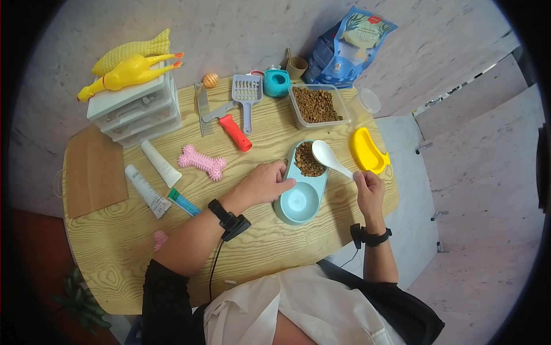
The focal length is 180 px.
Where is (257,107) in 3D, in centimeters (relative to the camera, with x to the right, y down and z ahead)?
(-6.4, -17.2, 48.0)

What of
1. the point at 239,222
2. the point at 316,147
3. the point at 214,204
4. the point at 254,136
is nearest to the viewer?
the point at 214,204

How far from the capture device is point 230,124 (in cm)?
42.3

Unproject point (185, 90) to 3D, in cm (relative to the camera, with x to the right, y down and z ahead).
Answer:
(-28.0, -23.2, 43.6)

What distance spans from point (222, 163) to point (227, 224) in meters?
0.143

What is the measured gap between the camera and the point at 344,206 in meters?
0.482

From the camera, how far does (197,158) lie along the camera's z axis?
377mm

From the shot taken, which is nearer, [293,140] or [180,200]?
[180,200]

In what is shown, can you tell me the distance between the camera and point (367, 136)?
0.537 metres

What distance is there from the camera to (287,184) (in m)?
0.390

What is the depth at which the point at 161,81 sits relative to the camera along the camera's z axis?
23.9 cm

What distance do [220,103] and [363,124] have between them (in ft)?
1.578

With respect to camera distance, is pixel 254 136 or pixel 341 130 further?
pixel 341 130

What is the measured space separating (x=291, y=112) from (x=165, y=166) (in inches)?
14.67

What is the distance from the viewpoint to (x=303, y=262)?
41.8 centimetres

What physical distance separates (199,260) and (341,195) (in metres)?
0.405

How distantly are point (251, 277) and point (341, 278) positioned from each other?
0.260 meters

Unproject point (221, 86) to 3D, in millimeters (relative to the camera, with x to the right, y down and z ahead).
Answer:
(-177, -246, 470)

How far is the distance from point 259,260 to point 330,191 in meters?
0.265

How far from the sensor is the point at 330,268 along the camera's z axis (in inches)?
18.14

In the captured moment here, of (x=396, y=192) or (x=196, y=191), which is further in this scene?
(x=396, y=192)

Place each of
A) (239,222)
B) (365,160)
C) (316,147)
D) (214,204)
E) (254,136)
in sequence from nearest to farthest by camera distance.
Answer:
(214,204)
(239,222)
(316,147)
(254,136)
(365,160)

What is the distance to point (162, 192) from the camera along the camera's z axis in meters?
0.357
